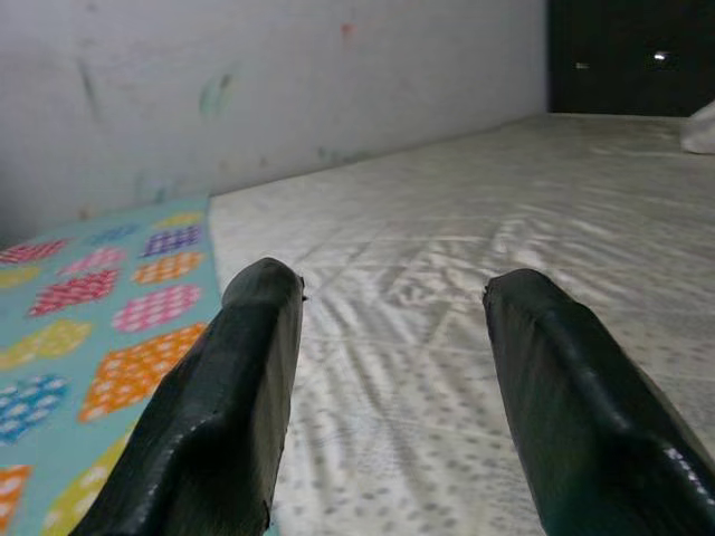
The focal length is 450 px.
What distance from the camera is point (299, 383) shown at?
45.0 centimetres

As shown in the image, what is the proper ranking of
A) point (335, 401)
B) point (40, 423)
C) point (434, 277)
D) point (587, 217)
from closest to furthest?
point (335, 401), point (40, 423), point (434, 277), point (587, 217)

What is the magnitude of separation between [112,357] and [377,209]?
0.556 metres

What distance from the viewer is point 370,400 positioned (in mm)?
409

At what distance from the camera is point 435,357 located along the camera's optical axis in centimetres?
44.8

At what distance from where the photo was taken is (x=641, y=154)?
0.988 m

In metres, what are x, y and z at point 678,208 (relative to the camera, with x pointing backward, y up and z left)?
(-0.677, 0.083, -0.476)

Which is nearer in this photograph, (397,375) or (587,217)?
(397,375)

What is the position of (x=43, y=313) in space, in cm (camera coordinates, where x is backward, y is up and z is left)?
(-74.5, -8.0, 51.0)

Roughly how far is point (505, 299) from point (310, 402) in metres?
0.359

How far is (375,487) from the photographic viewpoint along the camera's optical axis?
32.4cm

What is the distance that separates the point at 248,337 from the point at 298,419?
14.17 inches

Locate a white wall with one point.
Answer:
(278,79)

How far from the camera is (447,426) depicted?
0.365 m

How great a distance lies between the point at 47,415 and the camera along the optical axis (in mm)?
482

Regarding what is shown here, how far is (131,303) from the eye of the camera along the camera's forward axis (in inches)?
28.24

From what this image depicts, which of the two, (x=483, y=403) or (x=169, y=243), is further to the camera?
(x=169, y=243)
